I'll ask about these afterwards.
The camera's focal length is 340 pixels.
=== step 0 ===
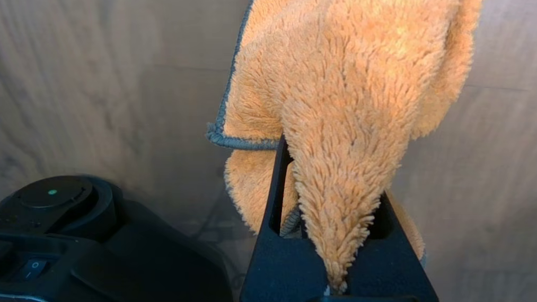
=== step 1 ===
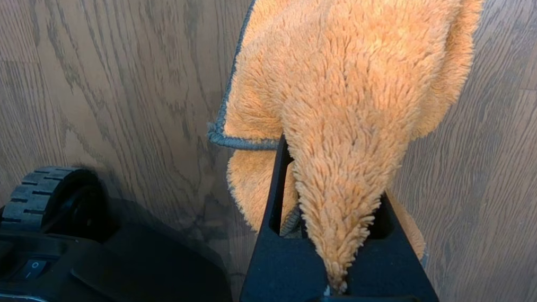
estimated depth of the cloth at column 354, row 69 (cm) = 8
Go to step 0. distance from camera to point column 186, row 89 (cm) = 46
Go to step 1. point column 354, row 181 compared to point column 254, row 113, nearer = point column 354, row 181
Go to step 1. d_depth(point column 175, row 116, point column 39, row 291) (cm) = 16
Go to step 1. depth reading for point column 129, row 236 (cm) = 48
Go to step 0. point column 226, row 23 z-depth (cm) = 42
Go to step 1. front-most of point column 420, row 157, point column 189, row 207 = point column 420, row 157
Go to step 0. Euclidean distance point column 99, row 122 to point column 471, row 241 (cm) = 60
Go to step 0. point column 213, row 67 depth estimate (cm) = 44
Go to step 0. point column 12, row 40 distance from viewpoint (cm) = 46
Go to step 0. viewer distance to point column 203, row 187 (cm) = 53
